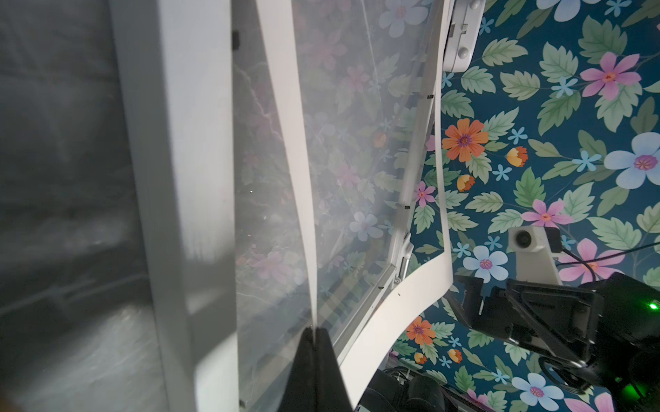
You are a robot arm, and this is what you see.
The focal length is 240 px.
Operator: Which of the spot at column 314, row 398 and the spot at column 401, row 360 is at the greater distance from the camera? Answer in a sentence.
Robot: When the spot at column 314, row 398 and the spot at column 401, row 360 are compared by camera distance, the farther is the spot at column 401, row 360.
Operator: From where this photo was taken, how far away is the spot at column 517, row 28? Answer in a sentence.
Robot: The camera is separated from the spot at column 517, row 28 by 46.4 cm.
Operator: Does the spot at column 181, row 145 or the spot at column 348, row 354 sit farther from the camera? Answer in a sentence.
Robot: Out of the spot at column 181, row 145 and the spot at column 348, row 354, the one further from the camera is the spot at column 348, row 354.
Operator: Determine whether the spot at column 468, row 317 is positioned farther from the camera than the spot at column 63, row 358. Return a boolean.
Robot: true
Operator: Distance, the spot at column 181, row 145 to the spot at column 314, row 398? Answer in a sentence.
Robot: The distance separating the spot at column 181, row 145 and the spot at column 314, row 398 is roughly 6.9 cm.
